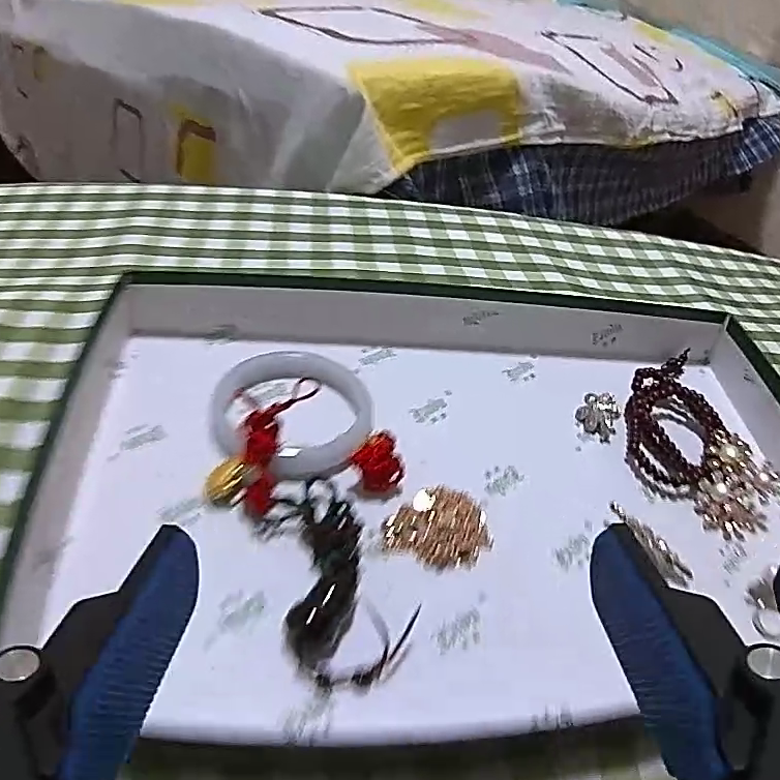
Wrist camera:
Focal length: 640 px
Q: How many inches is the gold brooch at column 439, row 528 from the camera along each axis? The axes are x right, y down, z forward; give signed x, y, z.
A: (0.6, 2.3, 9.3)
